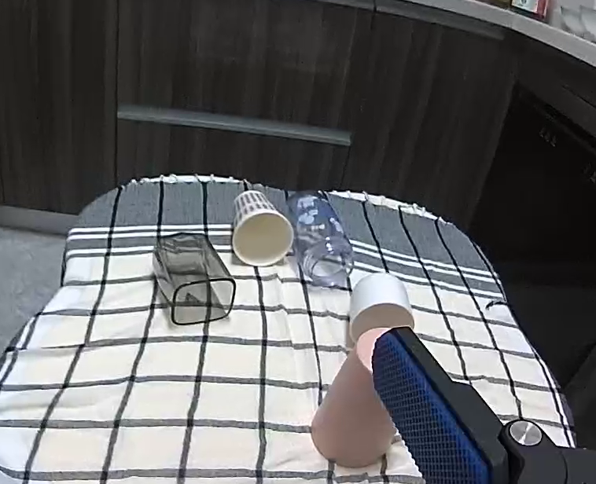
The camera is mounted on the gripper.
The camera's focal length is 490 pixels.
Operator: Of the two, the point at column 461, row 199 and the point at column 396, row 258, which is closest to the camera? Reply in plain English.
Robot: Of the point at column 461, row 199 and the point at column 396, row 258, the shallower in depth is the point at column 396, row 258.
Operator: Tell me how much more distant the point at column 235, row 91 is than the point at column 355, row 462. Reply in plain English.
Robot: Behind the point at column 355, row 462, at a greater camera distance, sits the point at column 235, row 91, by 73 cm.
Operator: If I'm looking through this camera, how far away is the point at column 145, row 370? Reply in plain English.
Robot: The depth of the point at column 145, row 370 is 42 cm.
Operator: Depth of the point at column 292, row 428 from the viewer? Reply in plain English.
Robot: In camera coordinates, the point at column 292, row 428 has a depth of 41 cm.
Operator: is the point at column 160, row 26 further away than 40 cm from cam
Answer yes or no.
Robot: Yes
